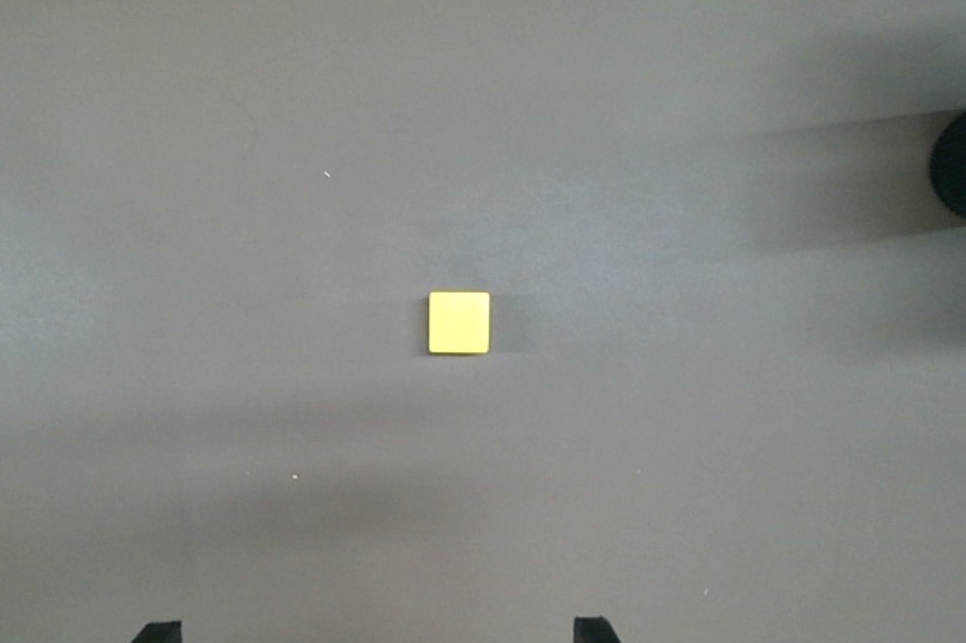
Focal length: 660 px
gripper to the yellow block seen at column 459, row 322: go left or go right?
Right
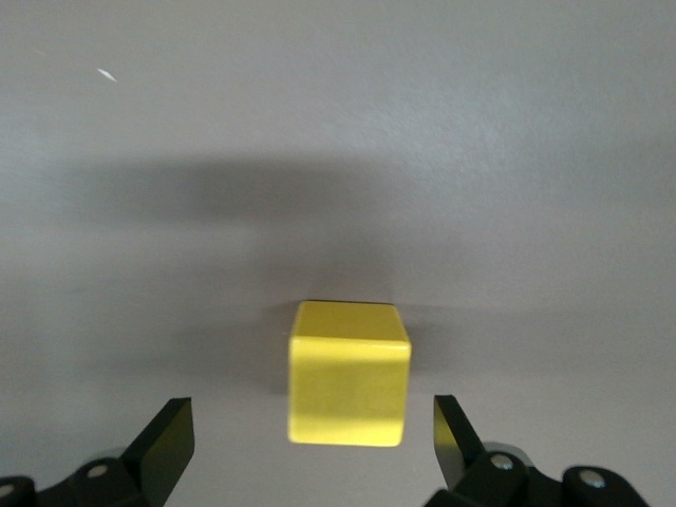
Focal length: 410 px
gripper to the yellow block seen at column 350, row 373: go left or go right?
Right
